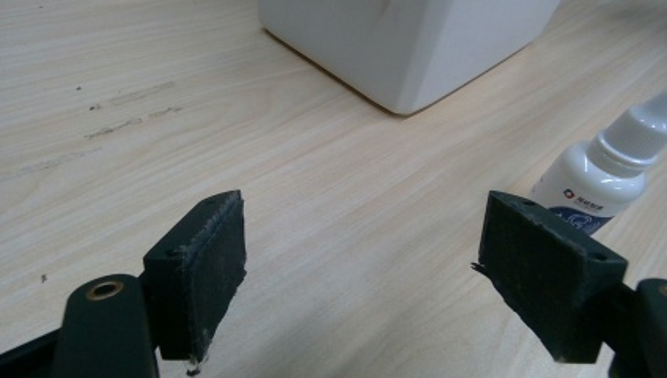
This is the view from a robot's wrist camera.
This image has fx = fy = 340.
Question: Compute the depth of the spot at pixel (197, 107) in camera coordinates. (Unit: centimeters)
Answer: Approximately 20.8 cm.

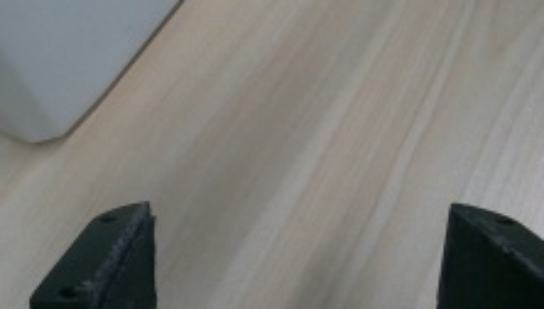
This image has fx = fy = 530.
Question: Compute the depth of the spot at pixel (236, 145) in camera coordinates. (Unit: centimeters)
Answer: Approximately 17.9 cm.

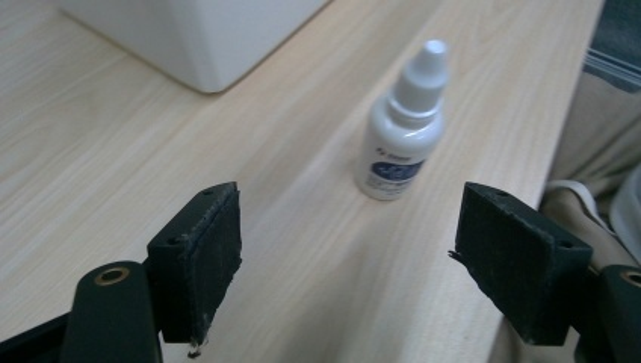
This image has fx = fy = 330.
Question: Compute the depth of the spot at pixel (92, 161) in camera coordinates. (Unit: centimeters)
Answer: Approximately 17.5 cm.

